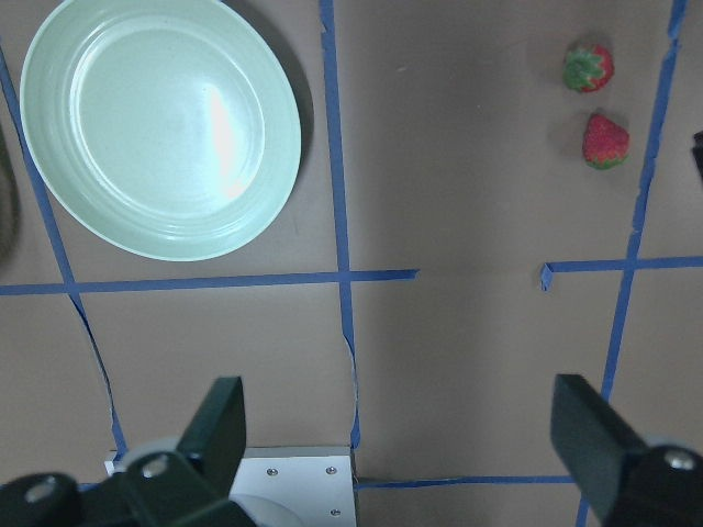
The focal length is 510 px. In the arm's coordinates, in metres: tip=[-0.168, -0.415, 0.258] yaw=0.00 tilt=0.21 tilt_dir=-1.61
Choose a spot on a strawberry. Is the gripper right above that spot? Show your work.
Strawberry: at (589, 68)
Spot straight below the gripper: (383, 175)
Gap right in the image: about 0.134 m
Gap up in the image: about 0.077 m
Image right, in the arm's axes = (cos(yaw), sin(yaw)) = (cos(0.00), sin(0.00)) = (1.000, 0.000)
Image up, in the arm's axes = (-sin(yaw), cos(yaw)) = (0.000, 1.000)
Move = gap right * image right + gap up * image up = 0.134 * (1.000, 0.000) + 0.077 * (0.000, 1.000) = (0.134, 0.077) m
New position = tip + move = (-0.168, -0.415) + (0.134, 0.077) = (-0.034, -0.338) m
Length of the move = sqrt(0.134^2 + 0.077^2) = 0.155 m
Lined up (within 0.02 m)? 0.155 >= 0.02, so no
